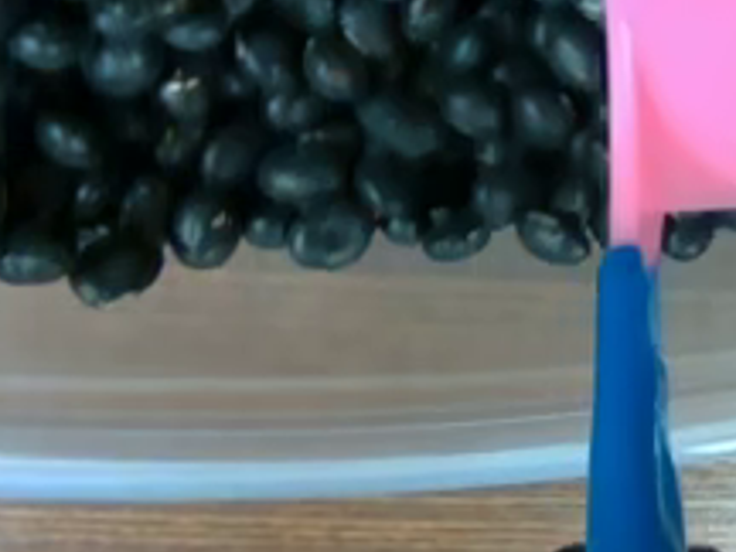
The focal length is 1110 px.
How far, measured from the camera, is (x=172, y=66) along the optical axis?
0.460 feet

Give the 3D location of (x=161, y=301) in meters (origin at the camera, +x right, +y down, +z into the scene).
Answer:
(-0.033, 0.004, 0.201)

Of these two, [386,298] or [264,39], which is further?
[386,298]

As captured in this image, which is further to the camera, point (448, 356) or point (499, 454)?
point (448, 356)

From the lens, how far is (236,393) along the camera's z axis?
208mm

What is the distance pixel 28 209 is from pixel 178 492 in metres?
0.04

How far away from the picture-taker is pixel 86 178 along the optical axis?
5.65 inches

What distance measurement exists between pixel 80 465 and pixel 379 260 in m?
0.08

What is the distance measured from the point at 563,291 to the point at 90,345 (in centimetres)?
8.1

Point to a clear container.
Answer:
(250, 420)

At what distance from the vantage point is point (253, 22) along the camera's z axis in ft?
0.45

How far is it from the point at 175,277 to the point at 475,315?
2.00 inches

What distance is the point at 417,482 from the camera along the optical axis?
0.420 feet

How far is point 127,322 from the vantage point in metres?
0.20

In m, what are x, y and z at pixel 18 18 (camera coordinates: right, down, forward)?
(-0.037, -0.029, 0.133)

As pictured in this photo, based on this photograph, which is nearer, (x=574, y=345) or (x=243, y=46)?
(x=243, y=46)

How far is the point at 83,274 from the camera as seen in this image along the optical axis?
0.15 meters

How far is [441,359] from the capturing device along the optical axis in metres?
0.20
